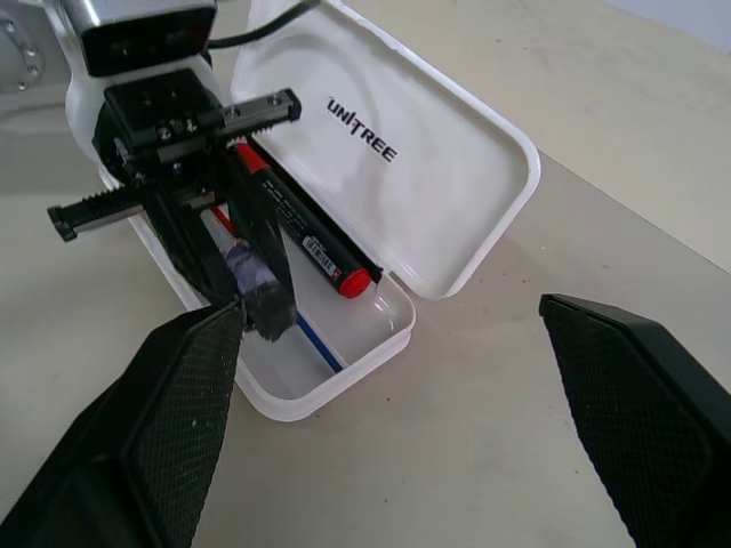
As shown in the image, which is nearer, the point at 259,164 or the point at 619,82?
the point at 259,164

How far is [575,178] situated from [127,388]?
34.4cm

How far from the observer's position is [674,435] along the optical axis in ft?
0.20

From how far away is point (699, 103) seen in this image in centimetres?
44.1

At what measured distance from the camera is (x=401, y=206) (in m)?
0.25

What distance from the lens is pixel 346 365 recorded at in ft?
0.68

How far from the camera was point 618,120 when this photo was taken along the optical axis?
15.85 inches

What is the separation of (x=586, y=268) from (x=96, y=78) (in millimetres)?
265

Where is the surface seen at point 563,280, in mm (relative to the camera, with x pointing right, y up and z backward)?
(118, -4, -261)

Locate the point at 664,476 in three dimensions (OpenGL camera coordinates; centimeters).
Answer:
(4.3, -2.9, -6.3)

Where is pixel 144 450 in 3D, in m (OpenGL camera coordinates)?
(-0.028, -0.023, -0.057)

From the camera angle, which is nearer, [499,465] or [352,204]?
[499,465]

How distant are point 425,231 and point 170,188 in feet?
0.41

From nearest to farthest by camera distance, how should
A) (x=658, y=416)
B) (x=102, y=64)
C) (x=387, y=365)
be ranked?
(x=658, y=416) < (x=102, y=64) < (x=387, y=365)

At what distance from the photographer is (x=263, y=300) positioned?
0.514 feet

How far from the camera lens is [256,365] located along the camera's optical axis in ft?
0.67

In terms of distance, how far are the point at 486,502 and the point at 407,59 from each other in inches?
8.17

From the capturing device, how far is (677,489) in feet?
0.20

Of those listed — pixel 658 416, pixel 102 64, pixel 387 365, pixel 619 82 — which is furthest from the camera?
pixel 619 82

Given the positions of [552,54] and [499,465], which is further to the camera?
[552,54]

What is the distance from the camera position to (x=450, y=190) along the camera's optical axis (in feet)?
0.75

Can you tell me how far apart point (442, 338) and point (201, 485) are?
166 millimetres

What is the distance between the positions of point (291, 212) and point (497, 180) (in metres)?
0.11
